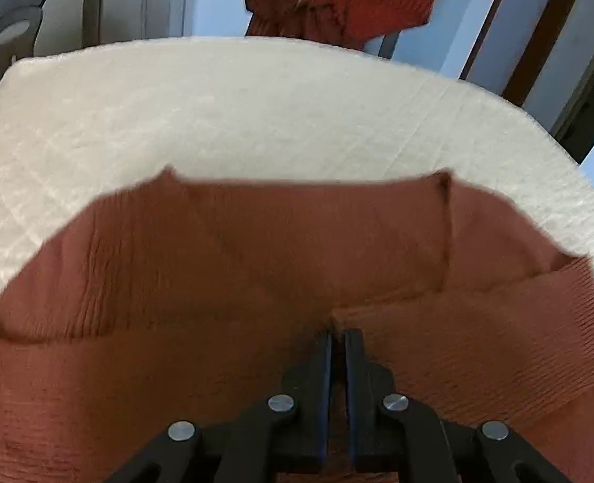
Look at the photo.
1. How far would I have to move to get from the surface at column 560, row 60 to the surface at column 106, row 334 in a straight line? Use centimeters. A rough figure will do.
318 cm.
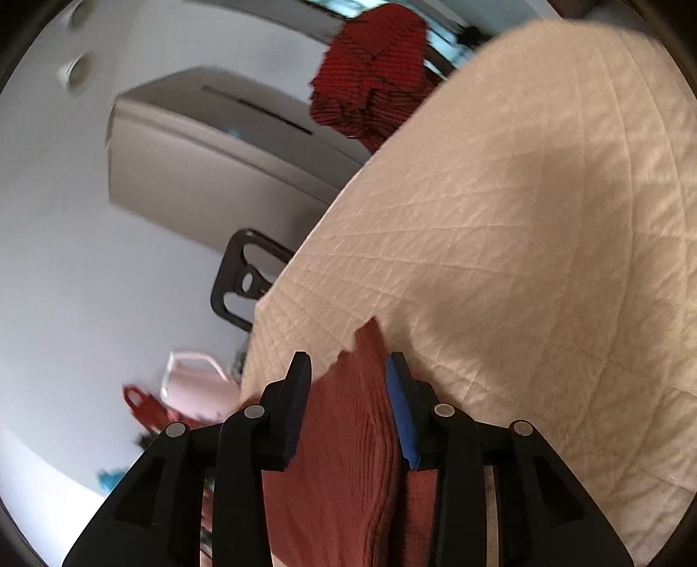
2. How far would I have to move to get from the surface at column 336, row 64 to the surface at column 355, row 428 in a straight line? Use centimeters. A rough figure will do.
79 cm.
